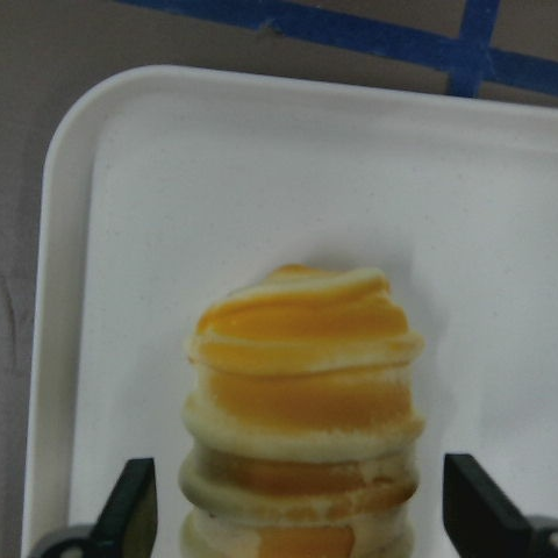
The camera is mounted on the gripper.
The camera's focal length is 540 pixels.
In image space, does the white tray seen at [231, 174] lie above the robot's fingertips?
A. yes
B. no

A.

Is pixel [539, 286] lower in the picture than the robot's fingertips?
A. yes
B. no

B.

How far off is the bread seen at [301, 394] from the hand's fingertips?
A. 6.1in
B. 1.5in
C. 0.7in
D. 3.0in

B.

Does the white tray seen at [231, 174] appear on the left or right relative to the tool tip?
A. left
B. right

A.

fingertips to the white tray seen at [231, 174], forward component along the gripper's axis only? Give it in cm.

1.2cm.

